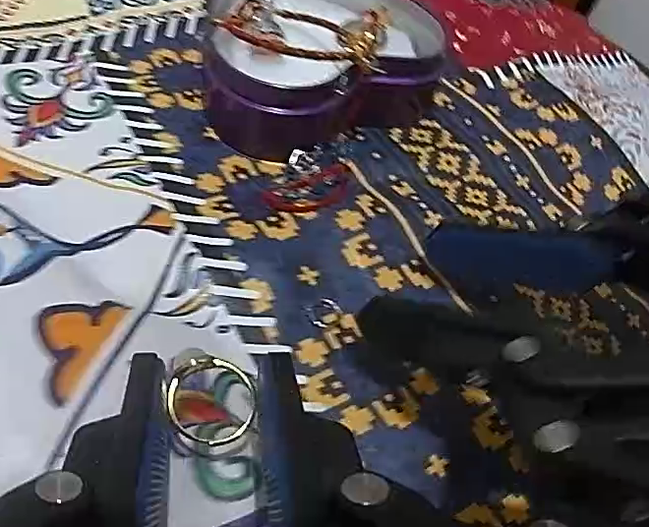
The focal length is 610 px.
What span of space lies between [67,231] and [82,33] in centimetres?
11.2

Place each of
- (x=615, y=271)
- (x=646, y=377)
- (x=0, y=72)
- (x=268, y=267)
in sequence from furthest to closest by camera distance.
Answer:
1. (x=0, y=72)
2. (x=268, y=267)
3. (x=615, y=271)
4. (x=646, y=377)

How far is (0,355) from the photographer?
0.405 ft

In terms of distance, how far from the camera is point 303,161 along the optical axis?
222 millimetres

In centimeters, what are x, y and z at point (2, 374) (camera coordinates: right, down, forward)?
(-7.1, 2.6, 12.0)

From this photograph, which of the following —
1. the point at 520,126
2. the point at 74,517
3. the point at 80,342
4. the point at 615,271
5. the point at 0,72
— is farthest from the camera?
the point at 520,126

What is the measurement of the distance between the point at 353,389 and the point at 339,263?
0.146 feet

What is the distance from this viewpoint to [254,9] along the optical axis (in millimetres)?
230

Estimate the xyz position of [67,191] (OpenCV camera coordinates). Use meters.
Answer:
(-0.086, -0.024, 0.190)

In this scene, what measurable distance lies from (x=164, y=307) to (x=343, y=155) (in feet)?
0.306

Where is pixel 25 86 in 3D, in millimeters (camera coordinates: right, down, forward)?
(-118, -71, 213)

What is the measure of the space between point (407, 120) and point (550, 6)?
0.193m

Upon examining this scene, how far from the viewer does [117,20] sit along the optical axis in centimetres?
24.7

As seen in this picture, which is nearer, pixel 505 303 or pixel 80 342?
pixel 80 342

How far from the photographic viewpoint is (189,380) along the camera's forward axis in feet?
0.475

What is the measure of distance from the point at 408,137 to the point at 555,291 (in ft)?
0.311

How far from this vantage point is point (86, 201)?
189mm

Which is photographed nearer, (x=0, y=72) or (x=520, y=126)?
(x=0, y=72)

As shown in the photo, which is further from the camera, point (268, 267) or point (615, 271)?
point (268, 267)

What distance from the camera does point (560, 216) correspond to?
22.4 cm

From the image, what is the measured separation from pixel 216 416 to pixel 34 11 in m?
0.207

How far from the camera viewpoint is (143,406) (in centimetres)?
9.9

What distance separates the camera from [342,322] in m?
0.184
